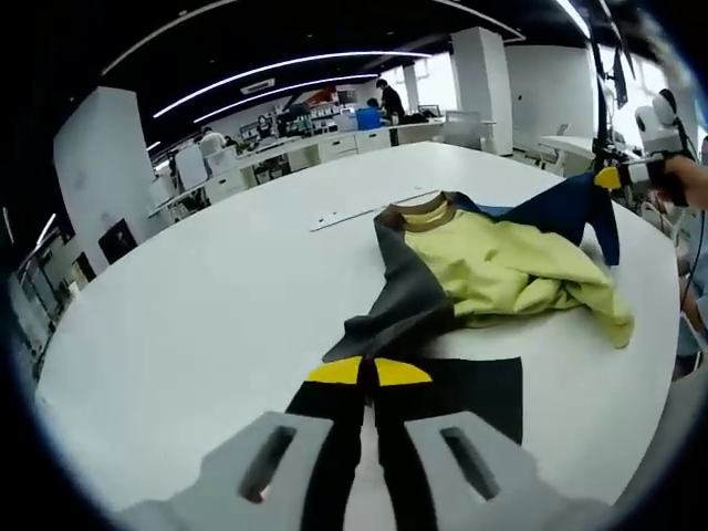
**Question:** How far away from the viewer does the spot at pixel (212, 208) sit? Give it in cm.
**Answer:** 75.4

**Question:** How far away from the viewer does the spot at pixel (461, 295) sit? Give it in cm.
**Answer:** 21.7

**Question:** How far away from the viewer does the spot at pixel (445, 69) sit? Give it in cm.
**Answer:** 390.3

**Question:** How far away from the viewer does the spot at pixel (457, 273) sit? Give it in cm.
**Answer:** 23.2

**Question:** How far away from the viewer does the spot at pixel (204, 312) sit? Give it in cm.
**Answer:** 28.1

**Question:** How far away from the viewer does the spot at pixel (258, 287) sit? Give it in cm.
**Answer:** 31.1

